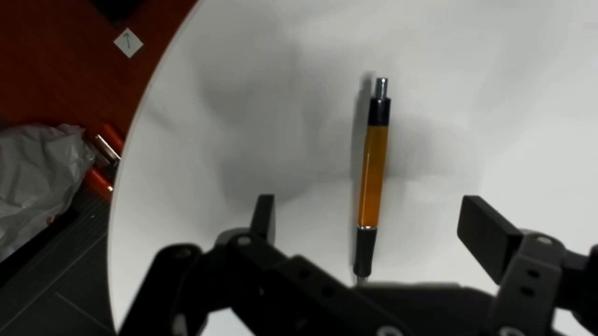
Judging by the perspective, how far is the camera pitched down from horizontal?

70°

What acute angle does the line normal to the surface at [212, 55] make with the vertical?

0°

